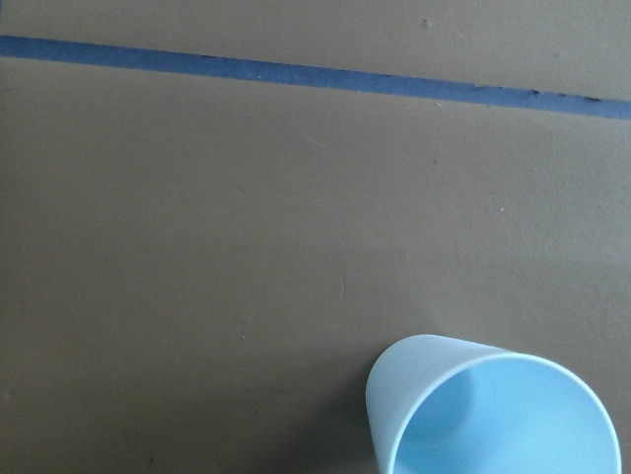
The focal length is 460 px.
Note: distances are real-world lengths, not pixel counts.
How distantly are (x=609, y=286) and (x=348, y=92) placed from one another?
0.552 ft

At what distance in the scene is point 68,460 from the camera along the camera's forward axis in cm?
21.1

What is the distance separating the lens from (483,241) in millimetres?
232

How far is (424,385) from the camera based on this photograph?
15.9 centimetres

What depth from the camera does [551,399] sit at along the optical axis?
7.23 inches

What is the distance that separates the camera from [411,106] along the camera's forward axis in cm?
23.0

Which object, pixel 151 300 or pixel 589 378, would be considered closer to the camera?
pixel 151 300

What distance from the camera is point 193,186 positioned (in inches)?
8.62

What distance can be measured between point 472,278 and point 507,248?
2.4 centimetres

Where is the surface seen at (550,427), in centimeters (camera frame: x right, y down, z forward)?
(9.4, 7.5, 18.4)

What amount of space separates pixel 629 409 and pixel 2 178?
0.331m

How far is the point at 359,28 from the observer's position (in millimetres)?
228

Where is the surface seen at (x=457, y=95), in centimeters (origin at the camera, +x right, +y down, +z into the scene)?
(7.2, -7.3, 23.3)

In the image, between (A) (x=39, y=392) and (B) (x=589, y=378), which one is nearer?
(A) (x=39, y=392)

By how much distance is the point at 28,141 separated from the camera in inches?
8.36

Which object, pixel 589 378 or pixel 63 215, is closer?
pixel 63 215

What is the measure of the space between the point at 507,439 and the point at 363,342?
76 millimetres

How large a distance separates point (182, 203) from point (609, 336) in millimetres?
227

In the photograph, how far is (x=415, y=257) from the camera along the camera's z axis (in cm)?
22.9

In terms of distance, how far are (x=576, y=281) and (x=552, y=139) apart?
0.074 metres

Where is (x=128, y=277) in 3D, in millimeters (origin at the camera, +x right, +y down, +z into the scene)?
(-88, 18, 215)
